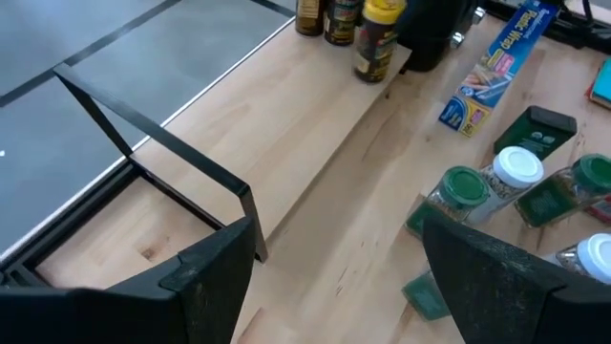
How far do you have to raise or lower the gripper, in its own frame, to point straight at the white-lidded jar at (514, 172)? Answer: For the arm to point straight at the white-lidded jar at (514, 172), its up/down shift in the gripper's frame is 4.9 centimetres down.
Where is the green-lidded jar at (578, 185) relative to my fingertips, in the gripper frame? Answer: The gripper should go 27.8 centimetres right, 6.8 centimetres down and 20.8 centimetres forward.
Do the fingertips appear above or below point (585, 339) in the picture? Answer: In the picture, the fingertips are above point (585, 339).
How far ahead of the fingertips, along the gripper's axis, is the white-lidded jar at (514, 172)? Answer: The white-lidded jar at (514, 172) is 19.8 centimetres ahead.
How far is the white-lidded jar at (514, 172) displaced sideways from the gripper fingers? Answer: Probably 19.9 centimetres right.
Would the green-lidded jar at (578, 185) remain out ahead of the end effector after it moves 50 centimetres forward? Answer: no
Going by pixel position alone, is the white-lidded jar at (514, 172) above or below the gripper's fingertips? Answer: In the picture, the white-lidded jar at (514, 172) is above the gripper's fingertips.
